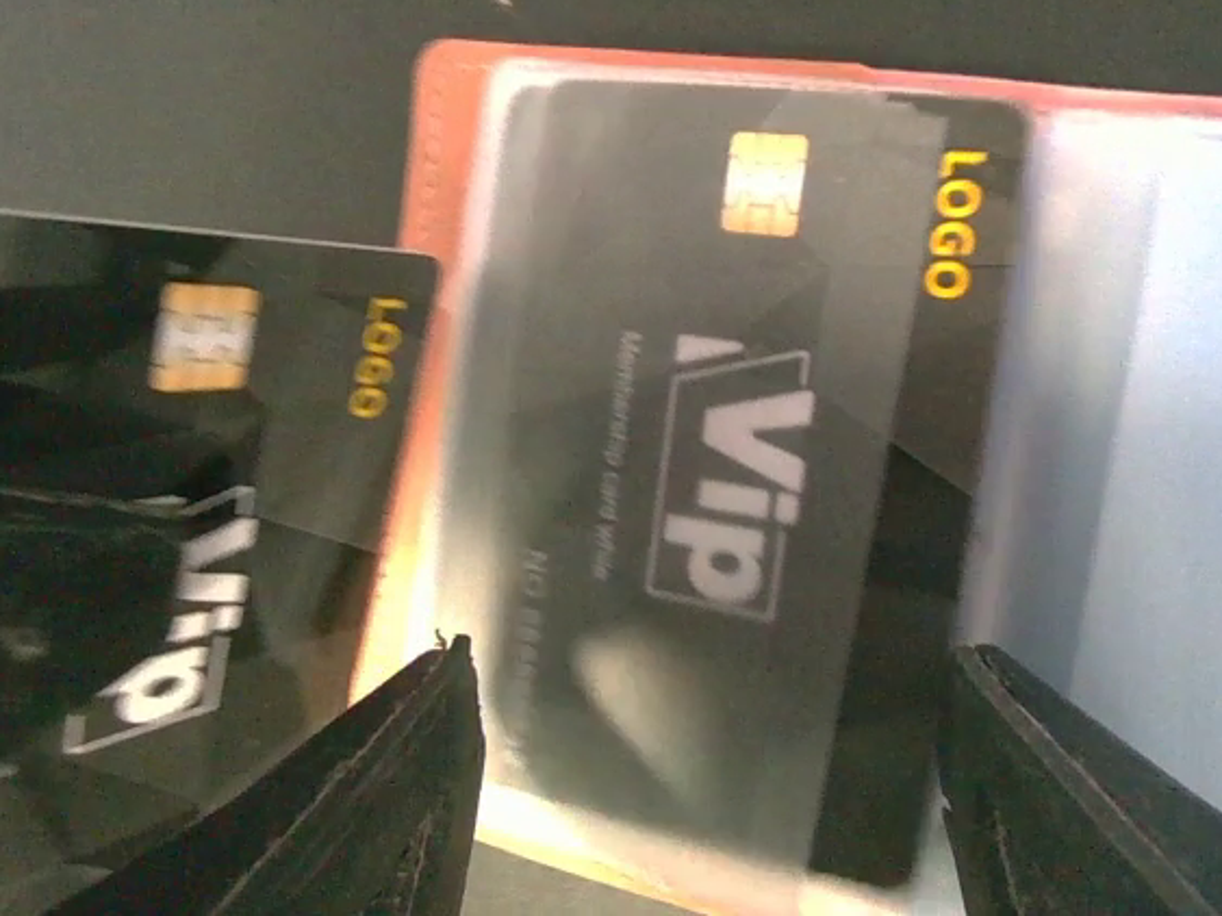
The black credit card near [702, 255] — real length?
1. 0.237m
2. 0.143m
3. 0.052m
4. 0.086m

4

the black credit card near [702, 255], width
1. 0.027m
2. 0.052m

2

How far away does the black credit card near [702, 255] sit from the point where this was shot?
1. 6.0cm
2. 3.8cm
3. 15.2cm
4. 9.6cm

4

